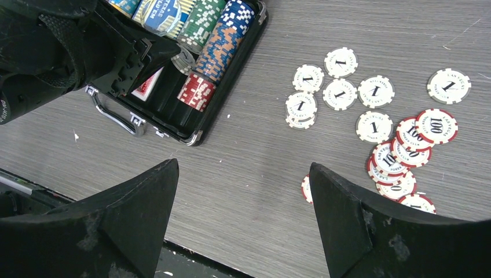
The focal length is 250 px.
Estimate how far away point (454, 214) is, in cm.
25.9
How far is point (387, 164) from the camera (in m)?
0.27
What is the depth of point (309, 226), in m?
0.30
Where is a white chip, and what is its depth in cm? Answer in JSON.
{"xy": [376, 88], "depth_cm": 29.1}
